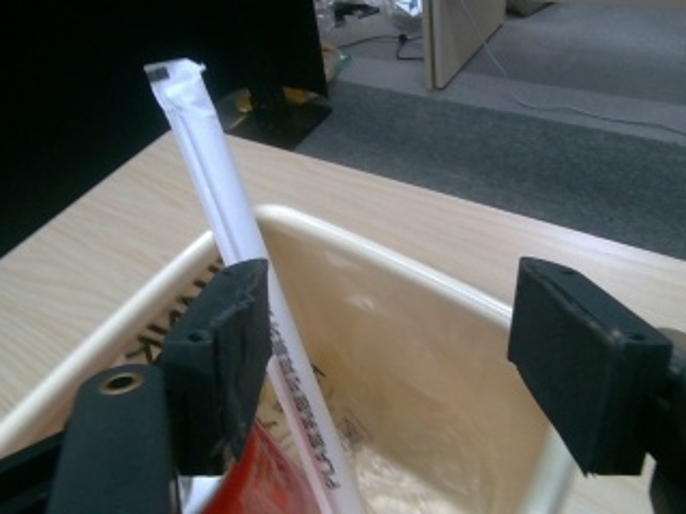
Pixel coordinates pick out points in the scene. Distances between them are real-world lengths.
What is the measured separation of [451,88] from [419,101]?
0.426 ft

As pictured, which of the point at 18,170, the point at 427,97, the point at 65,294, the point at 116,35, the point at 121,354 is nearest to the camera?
the point at 121,354

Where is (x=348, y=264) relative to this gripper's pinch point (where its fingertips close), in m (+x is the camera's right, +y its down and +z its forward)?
(-0.008, -0.003, 0.080)

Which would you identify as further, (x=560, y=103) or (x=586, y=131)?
(x=560, y=103)

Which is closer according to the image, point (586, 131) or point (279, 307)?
point (279, 307)

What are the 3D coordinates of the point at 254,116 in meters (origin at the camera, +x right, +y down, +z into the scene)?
(-0.316, -0.501, 1.664)

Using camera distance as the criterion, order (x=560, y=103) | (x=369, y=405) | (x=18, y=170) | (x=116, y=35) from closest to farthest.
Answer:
(x=369, y=405) < (x=18, y=170) < (x=116, y=35) < (x=560, y=103)

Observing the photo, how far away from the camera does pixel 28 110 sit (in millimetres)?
899

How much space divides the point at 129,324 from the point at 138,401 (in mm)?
133

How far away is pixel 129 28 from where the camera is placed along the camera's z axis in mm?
1076

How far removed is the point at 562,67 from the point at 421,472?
1.727 m

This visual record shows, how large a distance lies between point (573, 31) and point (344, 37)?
3.053ft

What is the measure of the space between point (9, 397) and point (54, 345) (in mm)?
46

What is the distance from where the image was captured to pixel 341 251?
18.9 cm

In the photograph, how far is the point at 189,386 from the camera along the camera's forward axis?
69 millimetres

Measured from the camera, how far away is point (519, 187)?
1278 mm

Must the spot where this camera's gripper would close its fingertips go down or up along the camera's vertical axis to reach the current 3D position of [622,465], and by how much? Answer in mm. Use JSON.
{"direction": "down", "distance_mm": 26}

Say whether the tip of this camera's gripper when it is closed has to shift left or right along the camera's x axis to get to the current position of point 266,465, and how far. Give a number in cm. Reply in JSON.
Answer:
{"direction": "left", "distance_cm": 3.4}

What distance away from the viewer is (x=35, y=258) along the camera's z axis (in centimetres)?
45.1

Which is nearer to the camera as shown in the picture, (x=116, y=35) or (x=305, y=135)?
(x=116, y=35)

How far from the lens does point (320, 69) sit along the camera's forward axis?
63.77 inches

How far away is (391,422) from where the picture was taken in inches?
10.56

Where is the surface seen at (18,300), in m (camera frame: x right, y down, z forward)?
(-0.289, 0.039, 0.415)

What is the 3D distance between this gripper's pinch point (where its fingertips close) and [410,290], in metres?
0.067

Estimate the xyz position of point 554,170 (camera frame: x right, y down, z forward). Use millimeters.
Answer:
(594, -244, 1299)

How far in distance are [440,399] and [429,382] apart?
12 millimetres

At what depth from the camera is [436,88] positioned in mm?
1656
